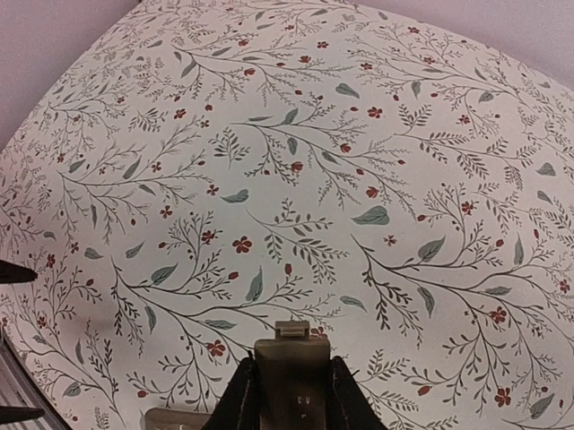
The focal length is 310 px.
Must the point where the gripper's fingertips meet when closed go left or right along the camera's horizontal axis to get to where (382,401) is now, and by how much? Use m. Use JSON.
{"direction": "right", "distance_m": 0.074}

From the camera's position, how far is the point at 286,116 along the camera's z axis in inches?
12.99

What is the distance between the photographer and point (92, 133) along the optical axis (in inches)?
14.67

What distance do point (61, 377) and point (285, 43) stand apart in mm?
510

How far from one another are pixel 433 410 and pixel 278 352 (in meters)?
0.204

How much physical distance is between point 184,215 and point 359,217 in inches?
6.70

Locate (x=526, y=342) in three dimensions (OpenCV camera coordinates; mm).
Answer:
(216, 118, 201)

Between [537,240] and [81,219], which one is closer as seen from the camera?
[537,240]

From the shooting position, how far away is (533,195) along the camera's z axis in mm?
254

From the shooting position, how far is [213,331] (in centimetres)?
24.7

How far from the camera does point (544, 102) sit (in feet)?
0.983

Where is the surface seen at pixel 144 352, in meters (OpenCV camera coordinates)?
(-0.134, 0.131, 0.245)

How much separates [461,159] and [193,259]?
28.8cm

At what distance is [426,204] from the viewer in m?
0.268

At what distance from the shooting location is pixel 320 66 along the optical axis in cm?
35.8

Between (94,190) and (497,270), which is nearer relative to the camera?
(497,270)

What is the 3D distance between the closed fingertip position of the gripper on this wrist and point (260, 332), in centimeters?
15.8

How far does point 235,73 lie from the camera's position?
37.3cm

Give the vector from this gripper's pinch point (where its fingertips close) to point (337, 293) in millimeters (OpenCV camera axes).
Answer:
(40, 15, 155)

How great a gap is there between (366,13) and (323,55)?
13.5 centimetres

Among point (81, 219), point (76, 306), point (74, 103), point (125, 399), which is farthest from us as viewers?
point (74, 103)

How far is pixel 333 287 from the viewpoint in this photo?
25.0 cm

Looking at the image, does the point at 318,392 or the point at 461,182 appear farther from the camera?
the point at 461,182

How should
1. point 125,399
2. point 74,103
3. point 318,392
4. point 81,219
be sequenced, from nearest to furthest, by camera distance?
point 318,392 < point 125,399 < point 81,219 < point 74,103

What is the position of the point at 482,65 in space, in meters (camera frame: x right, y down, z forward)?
(0.272, -0.206, 0.334)

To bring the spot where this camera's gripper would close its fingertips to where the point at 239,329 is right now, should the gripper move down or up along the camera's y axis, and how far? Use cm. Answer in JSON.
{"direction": "down", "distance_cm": 4.7}

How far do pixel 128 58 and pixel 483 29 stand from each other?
23.21 inches
